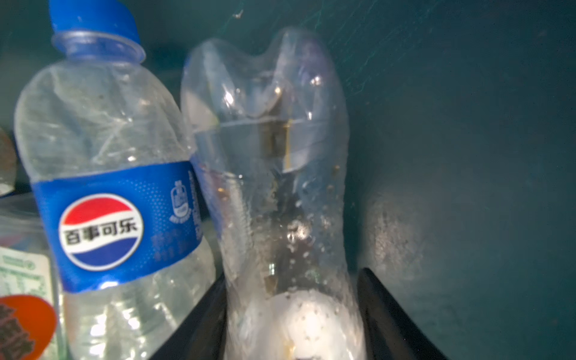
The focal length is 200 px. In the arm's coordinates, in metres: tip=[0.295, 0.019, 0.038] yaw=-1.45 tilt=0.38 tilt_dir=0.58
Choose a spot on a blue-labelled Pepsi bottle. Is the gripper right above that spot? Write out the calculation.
Blue-labelled Pepsi bottle: at (106, 187)
Going straight down, the gripper lands at: (295, 250)
Error right in the image ≈ -0.064 m
Error up in the image ≈ 0.045 m
Image right, in the arm's axes = (cos(yaw), sin(yaw)) = (cos(-1.45), sin(-1.45)) = (0.121, -0.993)
Image up, in the arm's axes = (-sin(yaw), cos(yaw)) = (0.993, 0.121)
Move = error right × image right + error up × image up = -0.064 × (0.121, -0.993) + 0.045 × (0.993, 0.121) = (0.037, 0.069) m
Goal = tip + move = (0.295, 0.019) + (0.037, 0.069) = (0.332, 0.088) m
Length of the move = √(0.037² + 0.069²) = 0.078 m
Lined up (within 0.02 m)? 0.078 ≥ 0.02, so no
